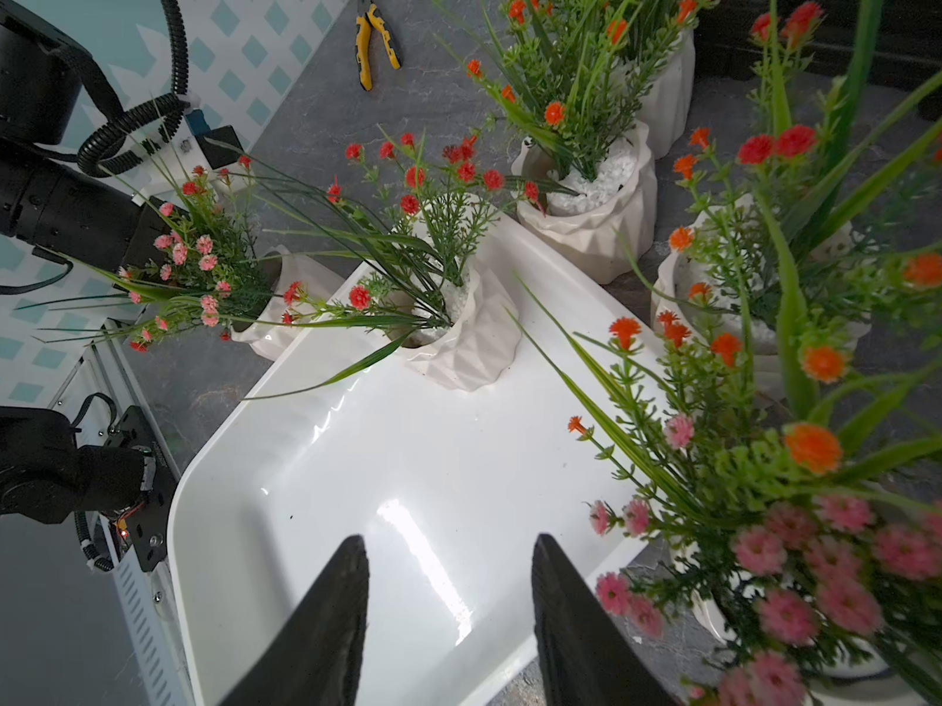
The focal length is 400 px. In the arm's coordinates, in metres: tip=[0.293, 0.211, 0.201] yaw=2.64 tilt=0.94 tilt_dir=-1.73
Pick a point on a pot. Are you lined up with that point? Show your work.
Pot: at (584, 236)
Spot straight below the gripper: (577, 540)
Gap right in the picture ≈ 0.032 m
Gap up in the picture ≈ 0.161 m
Picture right, in the arm's axes = (cos(yaw), sin(yaw)) = (cos(2.64), sin(2.64)) = (-0.877, 0.481)
Picture up, in the arm's axes = (-sin(yaw), cos(yaw)) = (-0.481, -0.877)
Move = gap right · picture right + gap up · picture up = 0.032 · (-0.877, 0.481) + 0.161 · (-0.481, -0.877) = (-0.106, -0.126) m
Goal = tip + move = (0.293, 0.211) + (-0.106, -0.126) = (0.187, 0.085) m
Length of the move = √((-0.106)² + (-0.126)²) = 0.165 m
Lined up (within 0.02 m)? 0.165 ≥ 0.02, so no
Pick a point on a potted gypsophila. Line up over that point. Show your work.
Potted gypsophila: at (796, 160)
Spot straight below the gripper: (577, 540)
Gap right in the picture ≈ 0.101 m
Gap up in the picture ≈ 0.105 m
Picture right, in the arm's axes = (cos(yaw), sin(yaw)) = (cos(2.64), sin(2.64)) = (-0.877, 0.481)
Picture up, in the arm's axes = (-sin(yaw), cos(yaw)) = (-0.481, -0.877)
Move = gap right · picture right + gap up · picture up = 0.101 · (-0.877, 0.481) + 0.105 · (-0.481, -0.877) = (-0.139, -0.044) m
Goal = tip + move = (0.293, 0.211) + (-0.139, -0.044) = (0.154, 0.167) m
Length of the move = √((-0.139)² + (-0.044)²) = 0.146 m
Lined up to begin with (within 0.02 m)? 0.146 ≥ 0.02, so no
